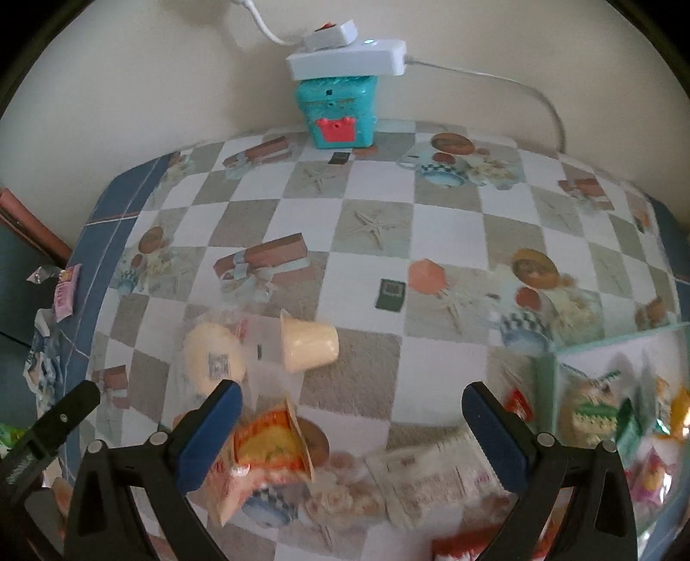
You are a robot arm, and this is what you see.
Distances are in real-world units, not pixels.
Find the distance between point (385, 139) and point (211, 403). Answer in a sentence.
It comes to 31.3 cm.
9 cm: is point (477, 479) farther than that from the camera?
yes
From where this photo was taken, how far away is point (309, 446)? Answer in a sentence.
That's 17.0 cm.
What's the extra depth of point (200, 99) beyond point (420, 302)? Tell me briefly.
Close to 5.8 cm.
Distance of point (385, 139) from the lens? Tell me briefly.
Roughly 27.1 cm.
